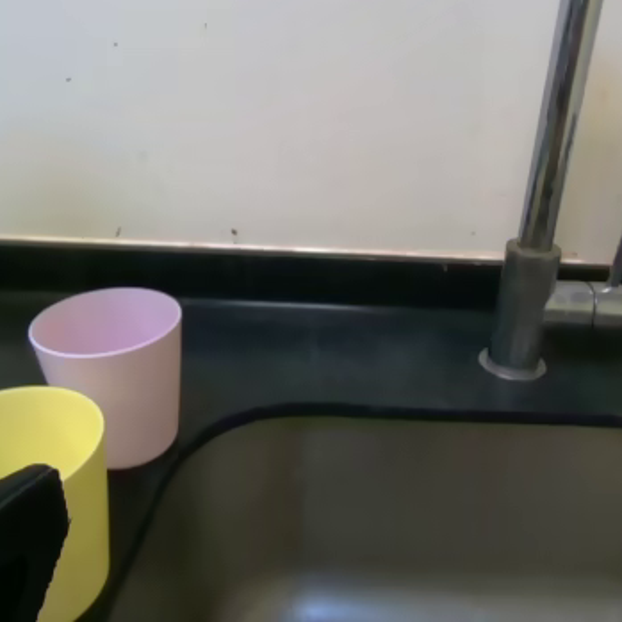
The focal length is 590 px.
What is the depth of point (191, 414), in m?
0.372
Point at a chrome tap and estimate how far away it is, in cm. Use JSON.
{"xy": [537, 302], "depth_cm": 39.1}
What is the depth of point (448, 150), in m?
0.458
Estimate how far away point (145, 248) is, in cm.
48.9
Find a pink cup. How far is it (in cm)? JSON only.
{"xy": [102, 335], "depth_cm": 33.4}
